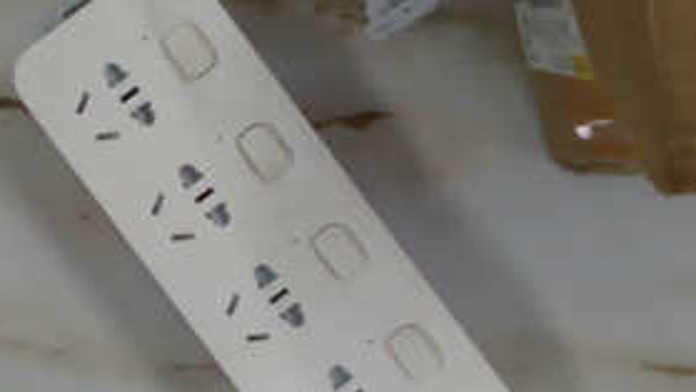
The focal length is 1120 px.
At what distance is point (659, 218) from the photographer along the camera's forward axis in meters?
0.435

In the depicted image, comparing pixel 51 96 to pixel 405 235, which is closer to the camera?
pixel 51 96

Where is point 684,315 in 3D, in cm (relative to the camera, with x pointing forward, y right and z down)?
(43.8, 12.2, 4.4)

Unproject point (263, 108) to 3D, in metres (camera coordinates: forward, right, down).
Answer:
(0.382, -0.028, -0.030)

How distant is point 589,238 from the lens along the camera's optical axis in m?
0.432

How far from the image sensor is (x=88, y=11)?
0.372 meters

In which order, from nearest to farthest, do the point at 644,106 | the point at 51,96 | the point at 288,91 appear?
the point at 644,106, the point at 51,96, the point at 288,91

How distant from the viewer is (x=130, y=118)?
14.76 inches

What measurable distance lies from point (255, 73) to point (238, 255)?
62 mm

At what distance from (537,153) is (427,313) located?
78 mm

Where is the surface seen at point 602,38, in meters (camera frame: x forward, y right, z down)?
(0.312, 0.067, -0.042)

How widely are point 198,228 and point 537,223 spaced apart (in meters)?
0.128

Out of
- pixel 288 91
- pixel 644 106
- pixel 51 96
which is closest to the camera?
pixel 644 106

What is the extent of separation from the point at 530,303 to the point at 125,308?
0.487ft

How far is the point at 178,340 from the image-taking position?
41.0 centimetres

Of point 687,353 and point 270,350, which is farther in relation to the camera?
point 687,353

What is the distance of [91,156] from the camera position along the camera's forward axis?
1.227ft

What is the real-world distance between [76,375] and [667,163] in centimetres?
22.4

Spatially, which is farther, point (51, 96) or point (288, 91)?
point (288, 91)

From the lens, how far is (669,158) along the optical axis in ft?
0.937

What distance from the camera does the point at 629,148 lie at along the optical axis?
354mm

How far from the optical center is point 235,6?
1.340ft

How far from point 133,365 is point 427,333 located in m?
0.107
